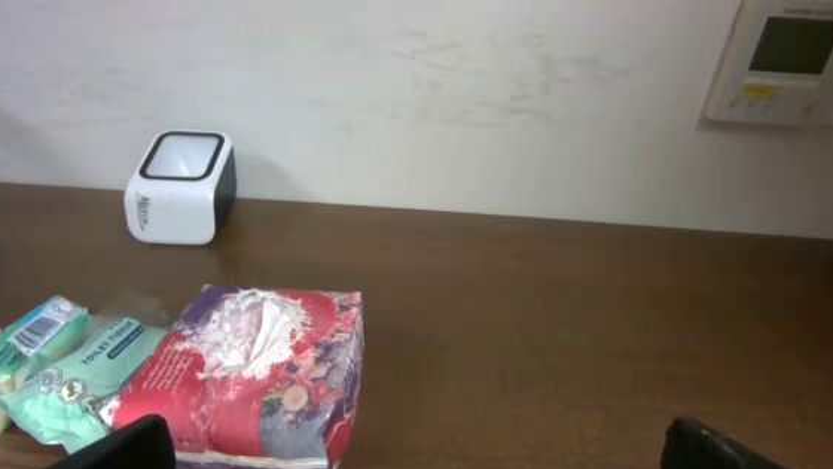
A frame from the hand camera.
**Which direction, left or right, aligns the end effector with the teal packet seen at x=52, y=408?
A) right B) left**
B)

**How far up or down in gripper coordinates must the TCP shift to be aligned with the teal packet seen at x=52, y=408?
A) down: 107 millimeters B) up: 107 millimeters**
A)

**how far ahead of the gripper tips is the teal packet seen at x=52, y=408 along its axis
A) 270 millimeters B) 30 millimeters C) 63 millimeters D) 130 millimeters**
D)

